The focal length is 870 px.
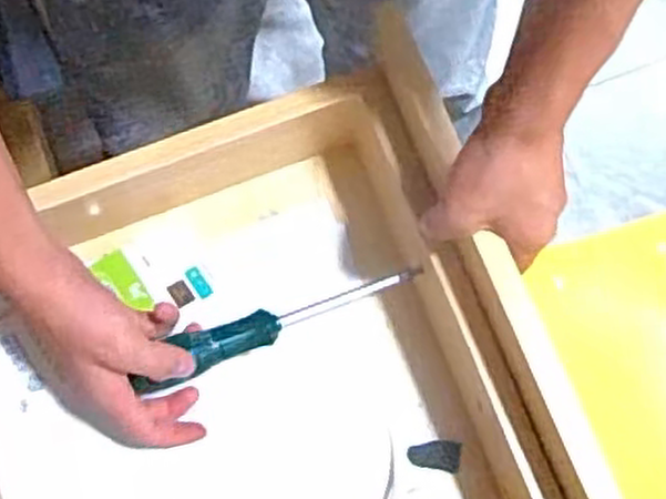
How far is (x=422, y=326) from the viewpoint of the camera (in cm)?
60.3

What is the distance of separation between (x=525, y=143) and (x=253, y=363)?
0.250 m

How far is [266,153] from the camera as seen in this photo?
24.66 inches

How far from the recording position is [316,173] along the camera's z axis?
0.630 meters

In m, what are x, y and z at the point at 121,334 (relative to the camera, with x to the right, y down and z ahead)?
(-0.117, 0.047, 0.473)

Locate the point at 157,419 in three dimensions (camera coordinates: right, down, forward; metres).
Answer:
(-0.109, 0.106, 0.528)

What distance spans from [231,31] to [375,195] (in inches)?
7.24

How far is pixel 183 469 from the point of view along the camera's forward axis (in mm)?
575

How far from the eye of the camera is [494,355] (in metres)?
0.521

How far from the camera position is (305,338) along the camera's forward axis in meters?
0.599

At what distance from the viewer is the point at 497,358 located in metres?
0.521

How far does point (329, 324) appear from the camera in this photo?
1.970 ft

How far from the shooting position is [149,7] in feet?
1.886

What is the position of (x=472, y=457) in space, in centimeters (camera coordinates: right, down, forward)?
(9.5, 14.2, 58.6)

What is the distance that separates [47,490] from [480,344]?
293mm
